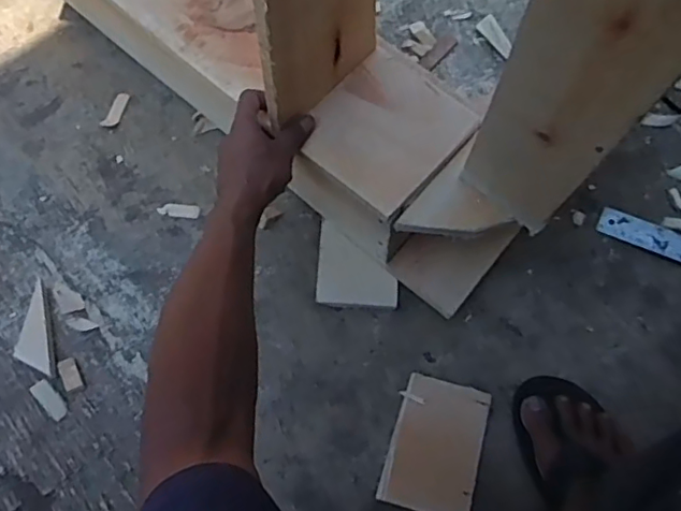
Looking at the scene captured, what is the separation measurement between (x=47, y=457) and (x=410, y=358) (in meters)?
0.44

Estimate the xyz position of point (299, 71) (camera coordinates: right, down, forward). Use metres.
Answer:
(-0.038, -0.167, 0.547)

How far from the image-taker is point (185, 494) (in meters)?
0.30

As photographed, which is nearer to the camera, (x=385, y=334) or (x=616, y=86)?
(x=616, y=86)

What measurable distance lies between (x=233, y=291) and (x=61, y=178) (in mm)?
482

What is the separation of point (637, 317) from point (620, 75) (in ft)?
1.56

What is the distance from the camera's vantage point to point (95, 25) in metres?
0.85

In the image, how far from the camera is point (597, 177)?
821 mm

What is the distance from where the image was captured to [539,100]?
1.494 ft

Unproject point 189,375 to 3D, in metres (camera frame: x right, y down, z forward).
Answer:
(-0.092, 0.073, 0.366)

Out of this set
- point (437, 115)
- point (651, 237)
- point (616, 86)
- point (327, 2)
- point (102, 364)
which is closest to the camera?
point (616, 86)

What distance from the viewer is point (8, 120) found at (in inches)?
32.40

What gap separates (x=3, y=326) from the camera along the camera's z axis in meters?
0.73

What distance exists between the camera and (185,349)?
381 millimetres

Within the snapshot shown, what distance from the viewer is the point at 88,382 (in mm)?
713

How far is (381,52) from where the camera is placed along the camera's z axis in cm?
65.4

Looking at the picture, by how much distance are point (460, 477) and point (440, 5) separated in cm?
65.3

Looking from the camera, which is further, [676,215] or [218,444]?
[676,215]

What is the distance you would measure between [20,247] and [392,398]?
513 mm

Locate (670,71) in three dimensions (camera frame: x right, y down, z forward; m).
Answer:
(0.190, -0.106, 0.357)

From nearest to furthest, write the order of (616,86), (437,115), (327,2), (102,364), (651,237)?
(616,86) → (327,2) → (437,115) → (102,364) → (651,237)

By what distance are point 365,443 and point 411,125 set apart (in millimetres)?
367
